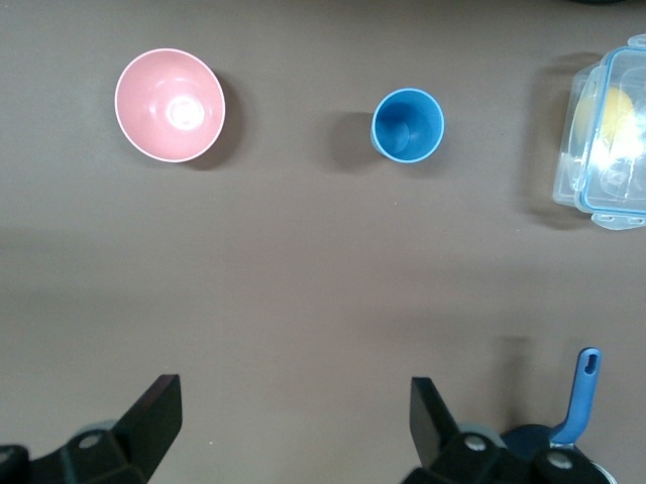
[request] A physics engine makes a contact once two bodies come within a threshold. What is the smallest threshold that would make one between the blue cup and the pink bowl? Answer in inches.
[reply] 7.4
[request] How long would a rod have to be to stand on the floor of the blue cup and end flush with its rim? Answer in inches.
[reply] 3.9
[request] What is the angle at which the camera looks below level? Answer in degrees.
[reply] 80
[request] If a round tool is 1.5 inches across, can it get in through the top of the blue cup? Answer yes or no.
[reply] yes
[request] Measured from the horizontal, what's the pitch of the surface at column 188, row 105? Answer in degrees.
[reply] 7
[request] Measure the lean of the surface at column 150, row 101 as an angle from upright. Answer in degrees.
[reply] 53
